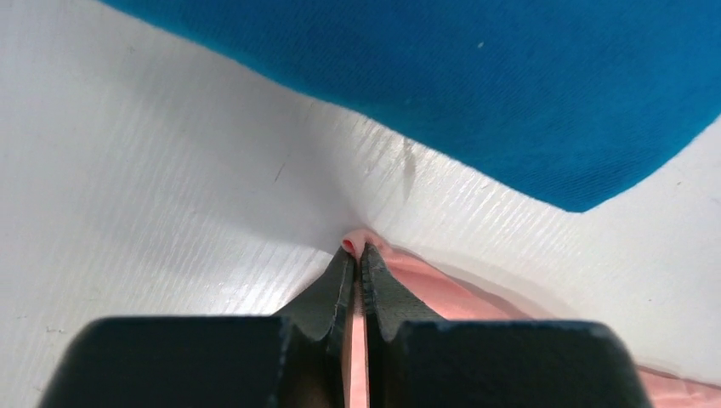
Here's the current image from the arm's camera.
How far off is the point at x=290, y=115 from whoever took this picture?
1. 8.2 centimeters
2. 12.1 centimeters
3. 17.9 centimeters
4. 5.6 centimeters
2
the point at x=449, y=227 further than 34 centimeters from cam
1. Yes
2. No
2
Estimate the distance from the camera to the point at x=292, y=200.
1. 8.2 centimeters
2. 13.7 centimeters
2
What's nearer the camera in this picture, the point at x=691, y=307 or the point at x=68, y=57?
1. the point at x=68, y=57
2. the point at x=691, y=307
1
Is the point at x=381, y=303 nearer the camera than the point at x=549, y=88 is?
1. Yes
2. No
2
